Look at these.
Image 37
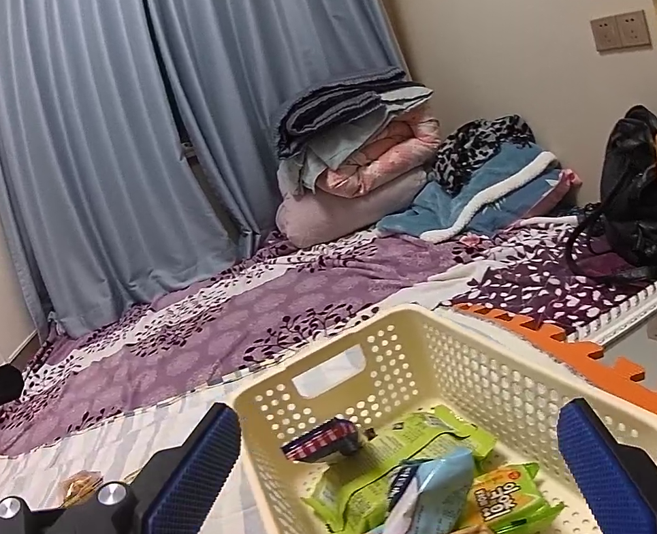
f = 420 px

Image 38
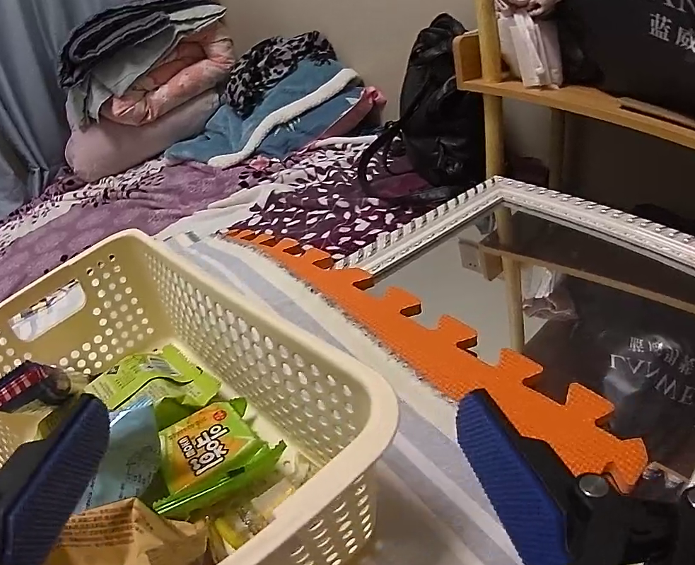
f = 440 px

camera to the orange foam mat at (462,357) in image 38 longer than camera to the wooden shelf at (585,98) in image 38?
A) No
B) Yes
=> A) No
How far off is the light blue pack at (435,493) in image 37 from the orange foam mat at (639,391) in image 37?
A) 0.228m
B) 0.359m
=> A) 0.228m
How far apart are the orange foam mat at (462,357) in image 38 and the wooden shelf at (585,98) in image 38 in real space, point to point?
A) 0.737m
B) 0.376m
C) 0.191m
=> B) 0.376m
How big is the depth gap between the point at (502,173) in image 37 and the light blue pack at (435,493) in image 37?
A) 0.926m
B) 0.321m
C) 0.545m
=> A) 0.926m
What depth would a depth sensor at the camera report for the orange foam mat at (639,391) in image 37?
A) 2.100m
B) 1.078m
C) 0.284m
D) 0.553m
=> C) 0.284m
